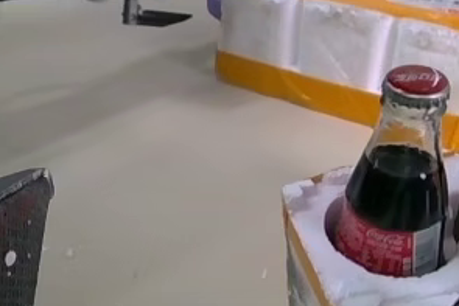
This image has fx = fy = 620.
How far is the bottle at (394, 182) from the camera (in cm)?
25.1
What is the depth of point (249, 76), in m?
0.562
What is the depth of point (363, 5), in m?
0.478
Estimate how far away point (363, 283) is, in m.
0.241
